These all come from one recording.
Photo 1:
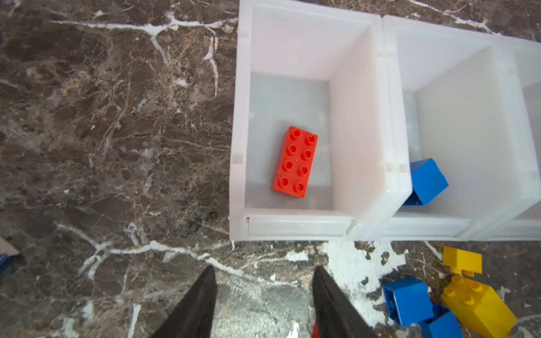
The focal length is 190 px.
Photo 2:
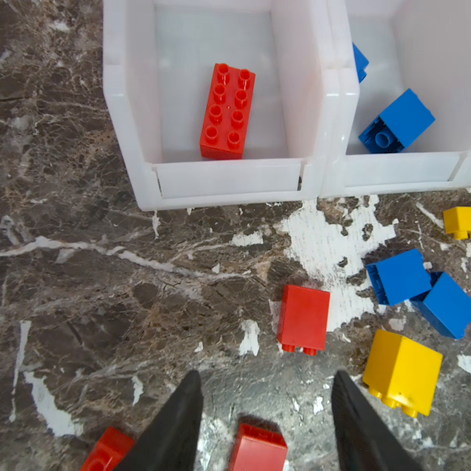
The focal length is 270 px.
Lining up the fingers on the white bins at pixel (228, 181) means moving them 2.2 cm left and 4.0 cm up.
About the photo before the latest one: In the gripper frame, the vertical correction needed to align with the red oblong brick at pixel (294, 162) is 0.7 cm up.
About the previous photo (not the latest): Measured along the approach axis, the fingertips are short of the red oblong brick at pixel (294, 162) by 11.2 cm.
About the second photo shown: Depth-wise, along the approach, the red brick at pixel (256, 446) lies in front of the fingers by 3.3 cm.
